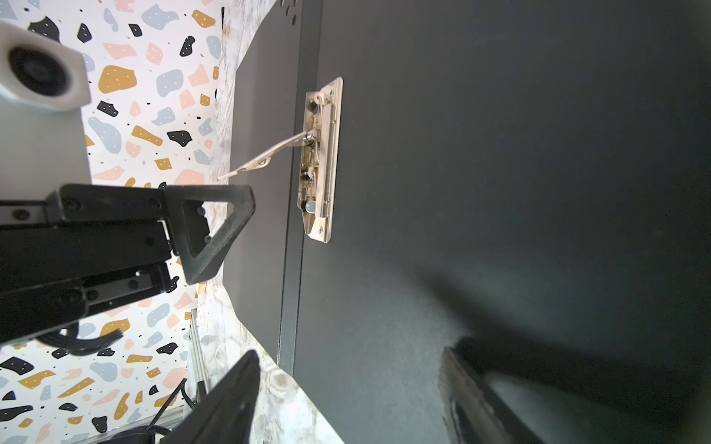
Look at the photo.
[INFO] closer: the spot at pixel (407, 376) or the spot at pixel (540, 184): the spot at pixel (540, 184)
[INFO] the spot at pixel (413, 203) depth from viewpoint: 11.1 centimeters
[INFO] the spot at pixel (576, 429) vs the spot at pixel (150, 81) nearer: the spot at pixel (576, 429)
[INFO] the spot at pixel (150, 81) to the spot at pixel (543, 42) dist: 64.8 centimeters
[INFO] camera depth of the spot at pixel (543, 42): 7.6 centimeters
